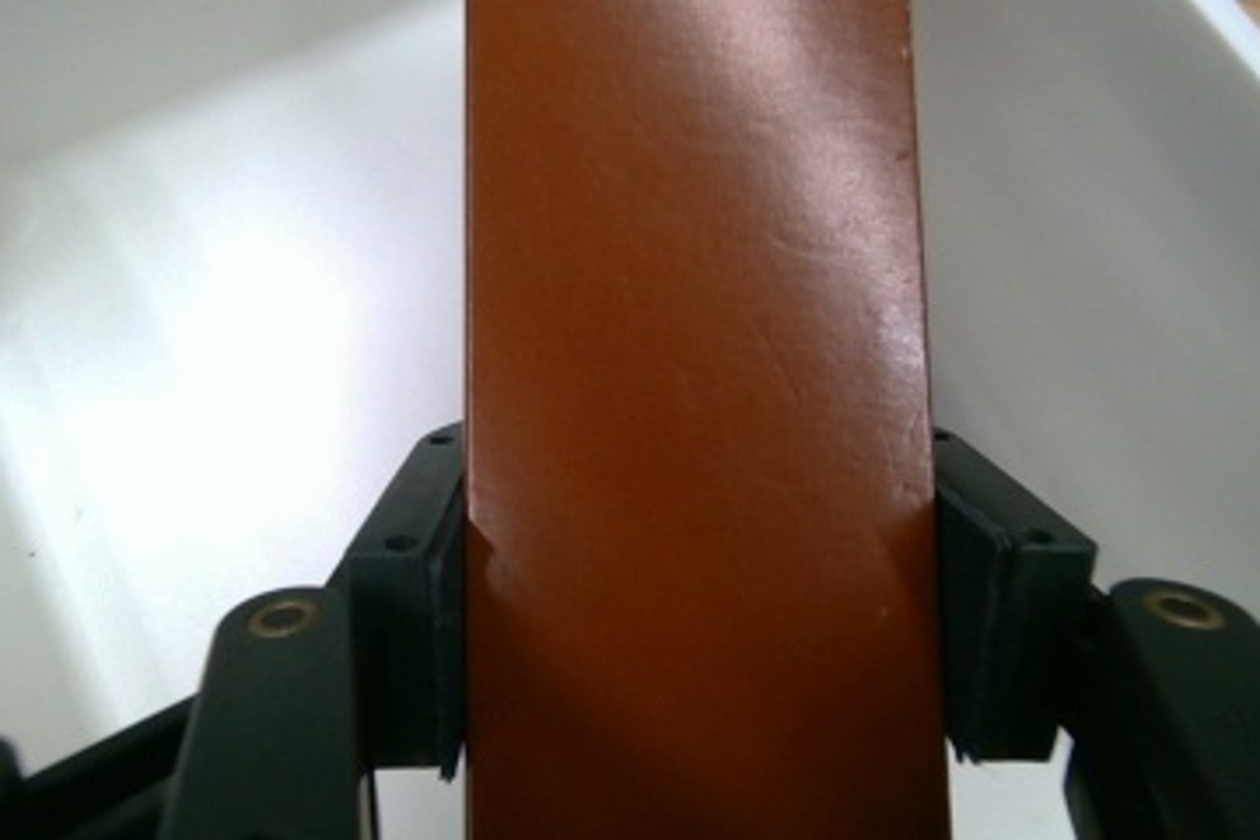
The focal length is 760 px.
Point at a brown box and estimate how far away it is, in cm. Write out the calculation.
Location: (687, 421)
Endpoints: (470, 421), (929, 418)
Apparent size = √((929 − 470)² + (421 − 418)²) = 459 px
Physical size ≈ 4.8 cm
Depth = focal length × physical size ÷ apparent size = 760 × 4.8 ÷ 459 = 7.9 cm
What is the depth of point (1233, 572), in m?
0.129
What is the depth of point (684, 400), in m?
0.080
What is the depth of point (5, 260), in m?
0.160
